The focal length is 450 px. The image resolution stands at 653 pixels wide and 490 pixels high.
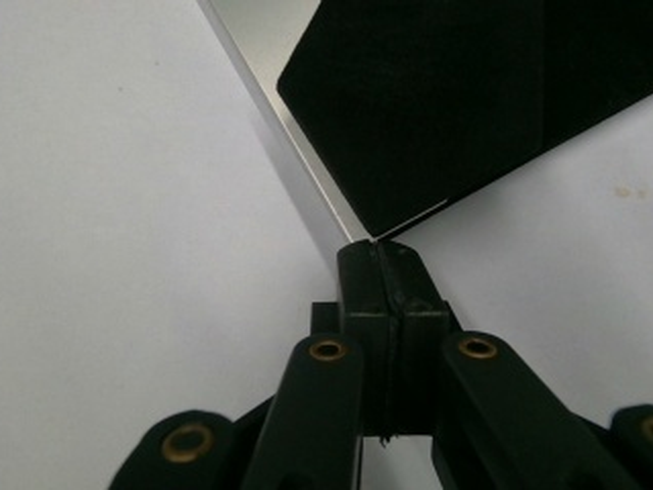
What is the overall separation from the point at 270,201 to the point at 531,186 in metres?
0.072

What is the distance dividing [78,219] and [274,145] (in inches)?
2.28

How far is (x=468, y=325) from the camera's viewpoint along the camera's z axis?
0.114 m

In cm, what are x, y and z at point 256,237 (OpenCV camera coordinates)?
(-1.9, -0.2, 12.0)

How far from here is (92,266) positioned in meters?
0.120

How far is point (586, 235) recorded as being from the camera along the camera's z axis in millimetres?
118

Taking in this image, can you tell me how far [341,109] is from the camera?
0.403 ft

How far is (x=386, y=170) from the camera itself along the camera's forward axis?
11.9cm

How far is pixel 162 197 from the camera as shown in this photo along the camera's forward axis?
0.407 ft

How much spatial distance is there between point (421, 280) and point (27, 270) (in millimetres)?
106

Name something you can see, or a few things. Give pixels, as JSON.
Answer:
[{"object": "black sheet", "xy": [517, 101]}]

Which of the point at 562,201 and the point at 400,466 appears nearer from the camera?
the point at 400,466

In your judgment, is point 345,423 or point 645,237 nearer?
point 345,423

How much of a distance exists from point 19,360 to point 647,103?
18.7 centimetres

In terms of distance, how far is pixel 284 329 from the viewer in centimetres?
11.5

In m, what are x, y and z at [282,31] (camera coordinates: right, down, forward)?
(-0.013, -0.064, 0.132)

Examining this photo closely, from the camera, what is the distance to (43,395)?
11.3 cm

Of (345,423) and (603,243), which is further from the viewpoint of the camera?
(603,243)
